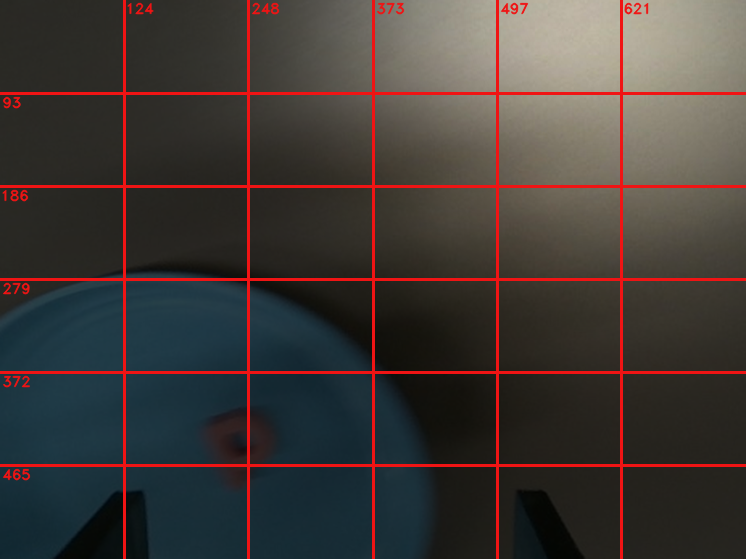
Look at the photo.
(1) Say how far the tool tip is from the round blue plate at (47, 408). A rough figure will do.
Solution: 0.15 meters
